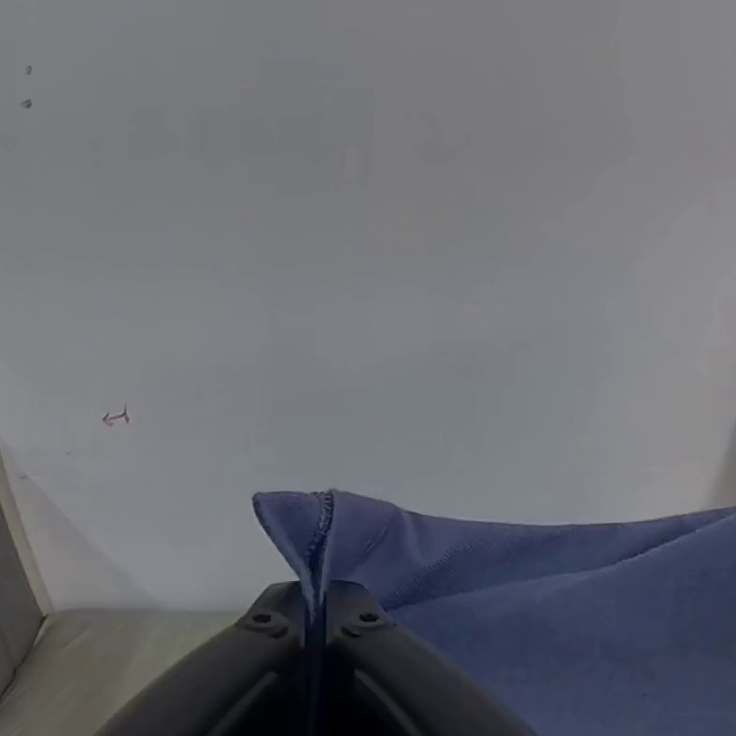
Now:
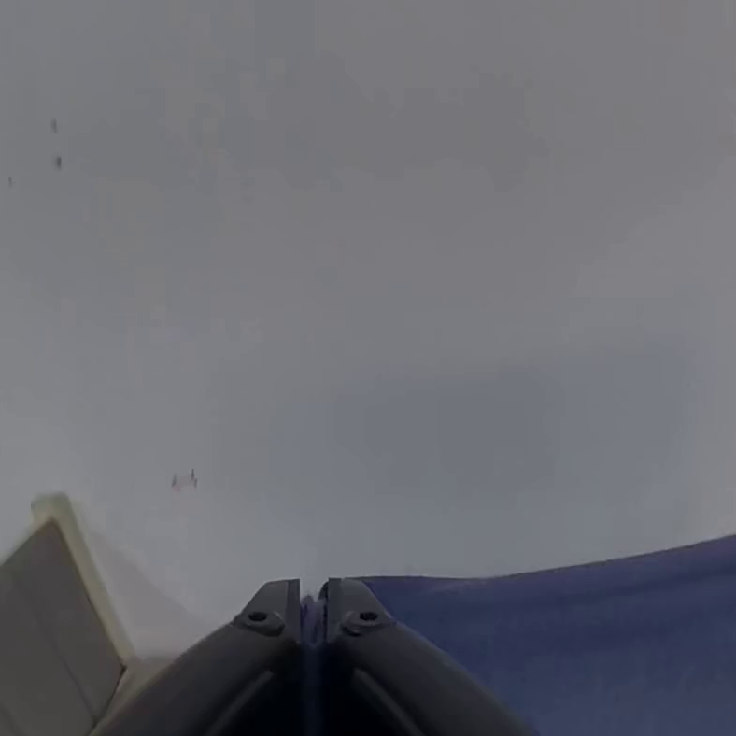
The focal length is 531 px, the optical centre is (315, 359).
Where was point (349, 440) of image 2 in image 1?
[279, 379]
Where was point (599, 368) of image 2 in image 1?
[510, 323]
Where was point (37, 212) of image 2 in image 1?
[2, 147]
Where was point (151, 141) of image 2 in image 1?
[122, 89]
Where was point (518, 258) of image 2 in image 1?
[442, 219]
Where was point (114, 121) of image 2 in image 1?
[89, 69]
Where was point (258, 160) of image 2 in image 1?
[219, 114]
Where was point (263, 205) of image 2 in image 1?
[219, 154]
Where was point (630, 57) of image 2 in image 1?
[553, 59]
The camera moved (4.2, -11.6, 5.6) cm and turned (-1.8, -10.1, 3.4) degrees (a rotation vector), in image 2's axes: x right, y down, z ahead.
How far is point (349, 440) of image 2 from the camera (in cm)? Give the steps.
Same point in image 1: (279, 379)
Lens distortion: small
Corrected for the turn = (279, 379) rotated by (1.8, 10.1, -3.4) degrees = (374, 362)
Parallax in y = 362 - 440 = -78 px
Pixels from centre = 362 - 359 = 3 px
Depth = (focal length * move down - pixels from centre * move ahead) / parallax = (531 * (-11.6) - 3 * 5.6) / (-78) = (-6159.6 - 16.8) / (-78) = -6176.4 / (-78) = 79.2 cm
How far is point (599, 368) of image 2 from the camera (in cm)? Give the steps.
Same point in image 1: (510, 323)
Lens distortion: too large to triangulate
Estimated depth ~ 68.2 cm
